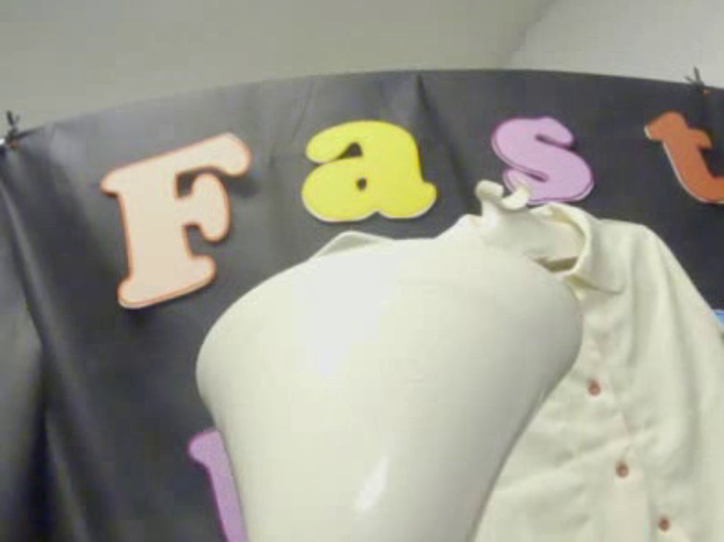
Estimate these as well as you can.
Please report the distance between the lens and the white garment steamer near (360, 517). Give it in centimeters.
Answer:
9
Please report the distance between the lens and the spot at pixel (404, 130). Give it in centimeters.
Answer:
106
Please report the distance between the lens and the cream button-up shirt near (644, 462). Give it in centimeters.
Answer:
48
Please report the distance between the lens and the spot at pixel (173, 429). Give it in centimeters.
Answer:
83
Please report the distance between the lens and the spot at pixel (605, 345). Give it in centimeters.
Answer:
59
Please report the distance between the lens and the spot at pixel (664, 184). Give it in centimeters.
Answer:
111
